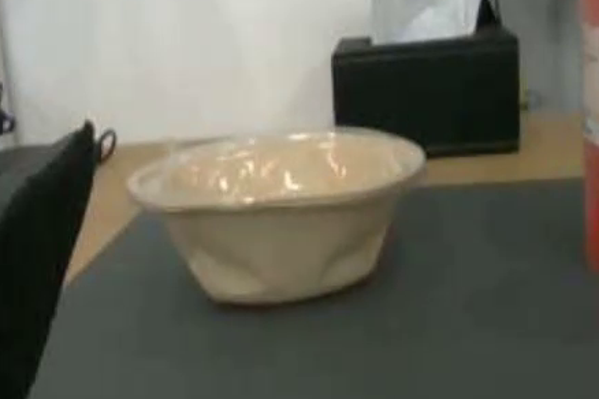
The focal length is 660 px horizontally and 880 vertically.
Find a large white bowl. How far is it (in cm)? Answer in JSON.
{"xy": [278, 217], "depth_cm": 42.2}
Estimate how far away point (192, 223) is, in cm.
44.1
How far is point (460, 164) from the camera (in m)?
0.690
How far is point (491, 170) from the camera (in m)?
0.662
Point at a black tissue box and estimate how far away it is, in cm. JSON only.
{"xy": [446, 94], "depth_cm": 71.1}
